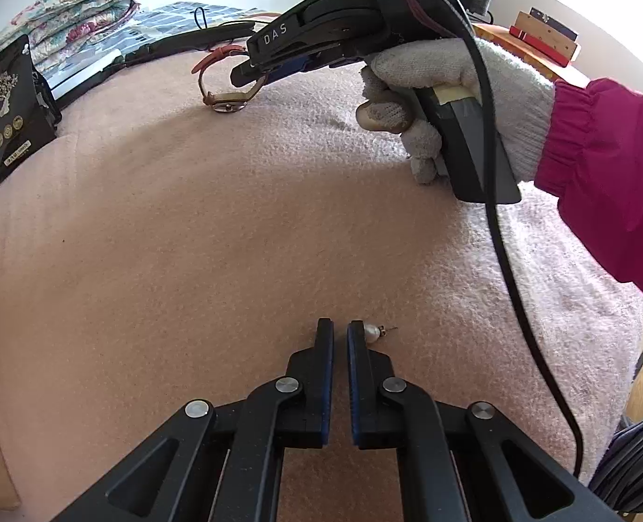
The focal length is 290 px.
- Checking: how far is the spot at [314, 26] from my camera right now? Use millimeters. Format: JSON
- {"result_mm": 106}
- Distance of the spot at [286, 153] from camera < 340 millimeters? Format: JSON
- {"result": true}
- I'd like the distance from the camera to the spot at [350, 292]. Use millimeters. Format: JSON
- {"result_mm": 138}
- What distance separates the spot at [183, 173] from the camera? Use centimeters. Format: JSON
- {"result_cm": 17.0}
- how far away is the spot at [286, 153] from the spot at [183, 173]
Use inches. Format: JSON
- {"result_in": 2.8}
